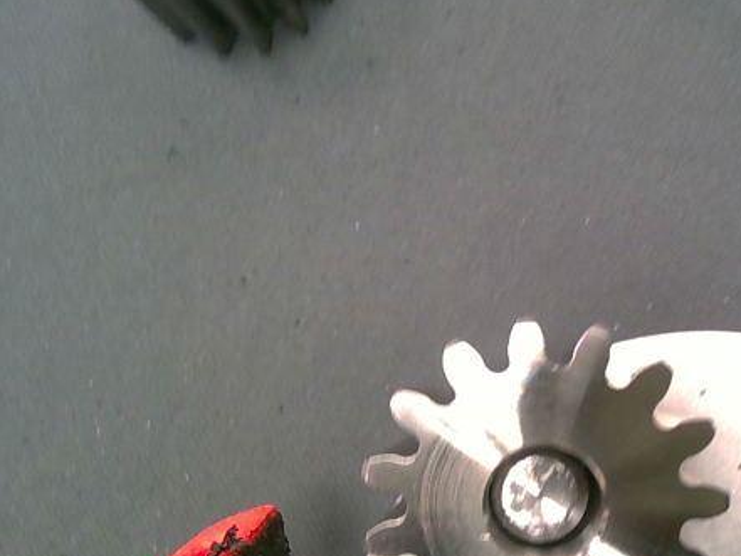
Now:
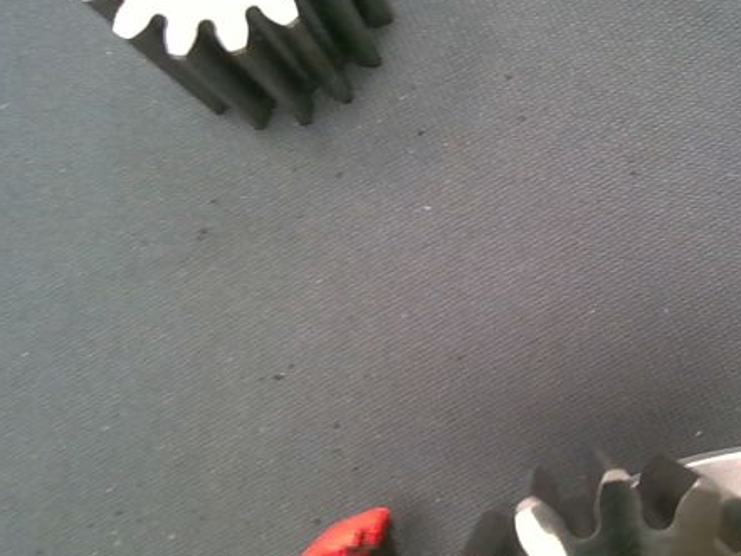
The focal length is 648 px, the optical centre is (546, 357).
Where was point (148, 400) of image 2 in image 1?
[125, 302]
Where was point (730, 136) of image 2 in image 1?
[644, 68]
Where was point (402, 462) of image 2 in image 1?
[356, 354]
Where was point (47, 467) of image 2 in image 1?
[32, 363]
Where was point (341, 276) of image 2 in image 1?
[300, 190]
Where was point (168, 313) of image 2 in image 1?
[142, 223]
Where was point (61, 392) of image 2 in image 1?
[43, 295]
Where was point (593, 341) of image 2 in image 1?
[525, 247]
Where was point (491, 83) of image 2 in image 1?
[433, 18]
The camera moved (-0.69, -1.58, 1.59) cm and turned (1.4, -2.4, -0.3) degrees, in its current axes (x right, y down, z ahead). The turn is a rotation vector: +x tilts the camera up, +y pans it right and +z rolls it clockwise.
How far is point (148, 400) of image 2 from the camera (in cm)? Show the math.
Same point in image 1: (125, 302)
Lens distortion: small
With the camera's turn undone = (125, 302) rotated by (-1.4, 2.4, 0.3) degrees = (164, 317)
Disparity in y = 317 - 400 = -83 px
Pixels from centre = 317 - 357 = -40 px
Depth = (focal length × move down - pixels from centre × move ahead) / disparity = (648 × (-1.58) - (-40) × 1.59) / (-83) = (-1023.84 - (-63.6)) / (-83) = -960.24 / (-83) = 11.6 cm
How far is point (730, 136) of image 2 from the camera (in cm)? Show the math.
Same point in image 1: (644, 68)
Lens distortion: small
With the camera's turn undone = (644, 68) rotated by (-1.4, 2.4, 0.3) degrees = (672, 85)
Disparity in x = 672 - 730 = -58 px
Pixels from centre = 672 - 546 = 126 px
Depth = (focal length × move right - pixels from centre × move ahead) / disparity = (648 × (-0.69) - 126 × 1.59) / (-58) = (-447.12 - 200.34) / (-58) = -647.46 / (-58) = 11.2 cm
